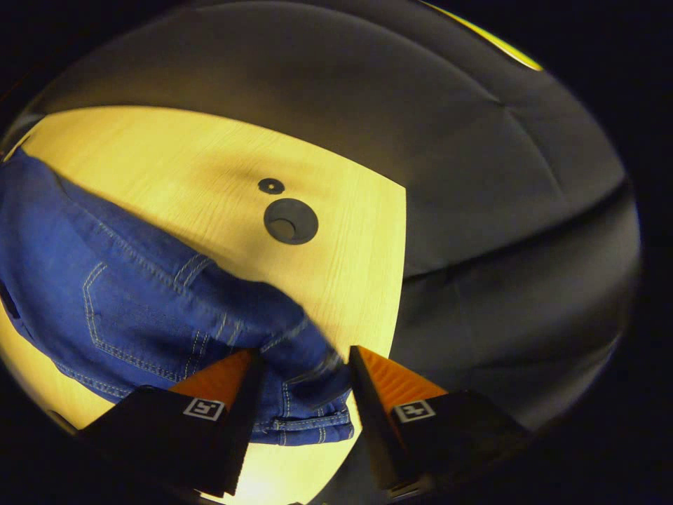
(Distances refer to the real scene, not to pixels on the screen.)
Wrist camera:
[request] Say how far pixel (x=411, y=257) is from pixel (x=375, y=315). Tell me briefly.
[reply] 29.5 centimetres or so.
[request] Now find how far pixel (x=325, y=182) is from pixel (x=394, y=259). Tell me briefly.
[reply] Roughly 13.1 centimetres in a straight line.
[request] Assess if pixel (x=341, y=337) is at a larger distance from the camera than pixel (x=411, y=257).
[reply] No.
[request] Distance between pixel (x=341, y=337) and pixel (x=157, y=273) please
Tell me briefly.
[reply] About 16.8 centimetres, straight-line.
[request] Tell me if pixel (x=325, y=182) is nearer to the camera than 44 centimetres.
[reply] Yes.
